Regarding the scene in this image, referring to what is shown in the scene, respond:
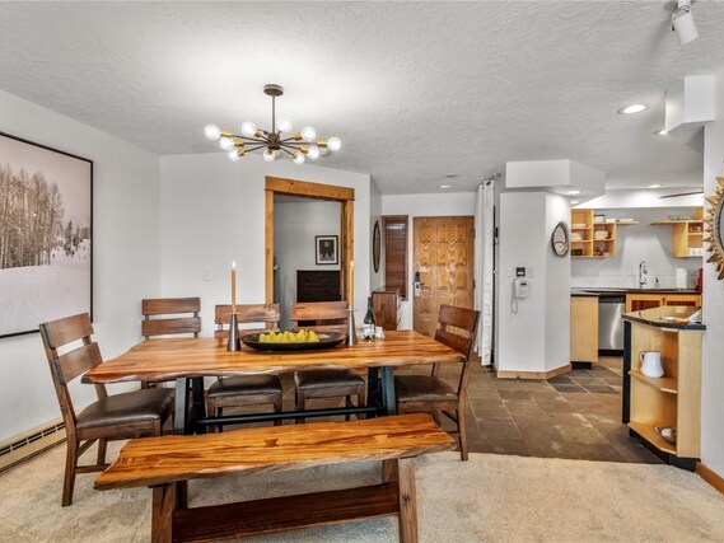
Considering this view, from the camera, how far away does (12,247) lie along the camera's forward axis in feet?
8.78

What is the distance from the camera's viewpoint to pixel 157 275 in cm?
414

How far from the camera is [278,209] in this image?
6.68 metres

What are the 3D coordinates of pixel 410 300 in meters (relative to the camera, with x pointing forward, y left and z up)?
(6.45, -0.73, -0.44)

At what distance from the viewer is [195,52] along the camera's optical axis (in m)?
2.16

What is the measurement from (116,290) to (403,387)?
8.62ft

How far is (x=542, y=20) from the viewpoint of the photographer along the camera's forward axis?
1859 mm

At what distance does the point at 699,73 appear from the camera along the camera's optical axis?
2.37 metres

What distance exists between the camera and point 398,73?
239 cm

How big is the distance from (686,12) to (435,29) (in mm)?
987

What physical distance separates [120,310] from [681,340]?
4149 millimetres

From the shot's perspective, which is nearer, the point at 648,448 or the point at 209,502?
the point at 209,502

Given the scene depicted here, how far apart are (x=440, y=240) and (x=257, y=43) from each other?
4.64m

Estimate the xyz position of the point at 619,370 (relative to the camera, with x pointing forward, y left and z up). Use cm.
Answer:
(494, -299, -116)

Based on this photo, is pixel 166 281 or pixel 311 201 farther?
pixel 311 201

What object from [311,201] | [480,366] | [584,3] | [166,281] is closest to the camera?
[584,3]

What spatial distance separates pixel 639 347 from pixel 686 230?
13.0 feet

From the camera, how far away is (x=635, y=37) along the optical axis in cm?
200

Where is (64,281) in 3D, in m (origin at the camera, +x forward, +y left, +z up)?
(3.07, 2.13, -0.07)

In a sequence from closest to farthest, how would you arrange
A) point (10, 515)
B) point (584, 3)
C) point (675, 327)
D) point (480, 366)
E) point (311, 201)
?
point (584, 3) → point (10, 515) → point (675, 327) → point (480, 366) → point (311, 201)

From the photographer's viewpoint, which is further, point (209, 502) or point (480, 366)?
point (480, 366)

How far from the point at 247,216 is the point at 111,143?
4.12 ft

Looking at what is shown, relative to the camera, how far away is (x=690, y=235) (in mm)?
5946
